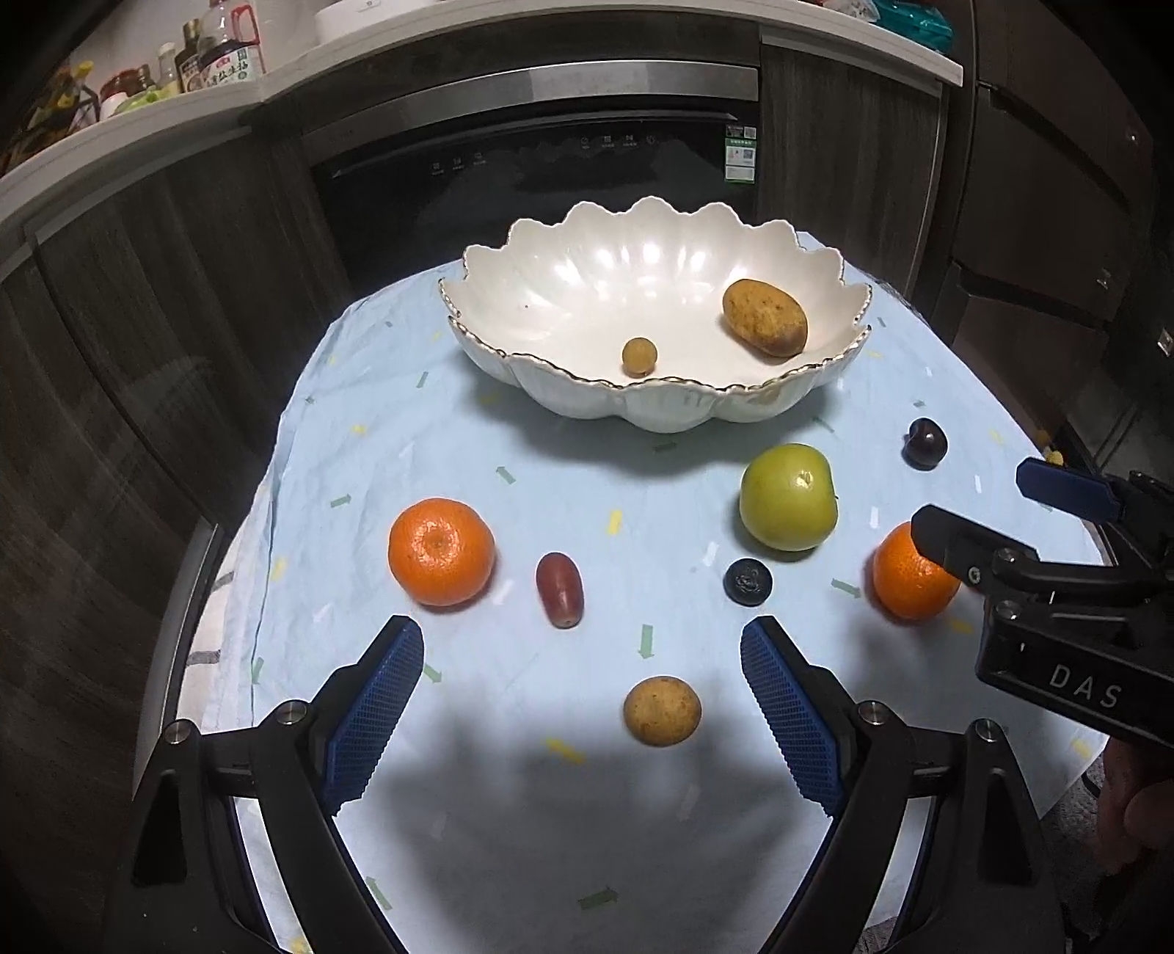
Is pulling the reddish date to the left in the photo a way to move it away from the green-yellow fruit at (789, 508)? Yes.
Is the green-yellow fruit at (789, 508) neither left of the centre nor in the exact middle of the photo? Yes.
